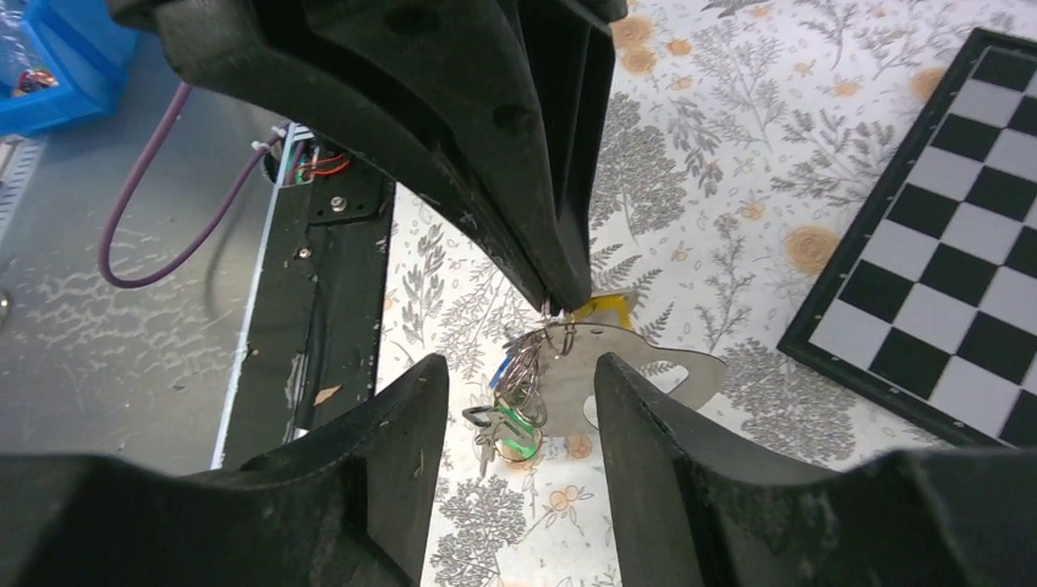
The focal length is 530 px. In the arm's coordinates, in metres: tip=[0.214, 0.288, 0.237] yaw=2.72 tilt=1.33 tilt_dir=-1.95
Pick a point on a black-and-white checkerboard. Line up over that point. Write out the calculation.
Black-and-white checkerboard: pixel (912, 327)
Going straight down, the gripper lands at: (593, 475)
Error right in the image ≈ 0.207 m
Error up in the image ≈ 0.079 m
Image right, in the arm's axes = (cos(yaw), sin(yaw)) = (cos(2.72), sin(2.72)) = (-0.912, 0.409)
Image up, in the arm's axes = (-sin(yaw), cos(yaw)) = (-0.409, -0.912)
Move = error right × image right + error up × image up = 0.207 × (-0.912, 0.409) + 0.079 × (-0.409, -0.912) = (-0.221, 0.013) m
New position = tip + move = (0.214, 0.288) + (-0.221, 0.013) = (-0.007, 0.301) m
Distance to move = √((-0.221)² + 0.013²) = 0.221 m
Already lined up (within 0.02 m)? 0.221 ≥ 0.02, so no
